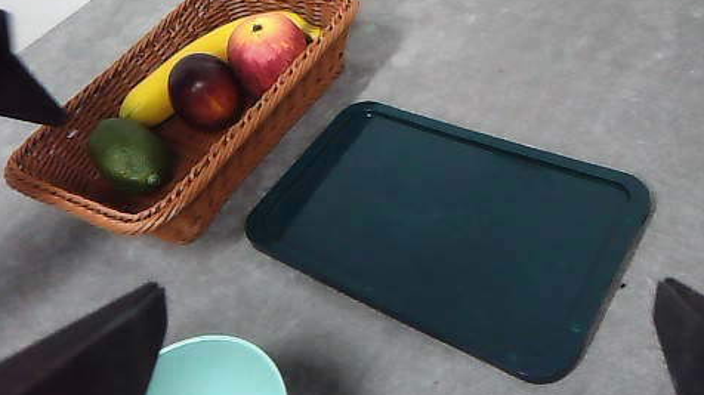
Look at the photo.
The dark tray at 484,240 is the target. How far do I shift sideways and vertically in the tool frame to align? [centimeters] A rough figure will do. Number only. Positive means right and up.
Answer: [5, -16]
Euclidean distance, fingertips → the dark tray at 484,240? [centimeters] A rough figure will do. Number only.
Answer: 34
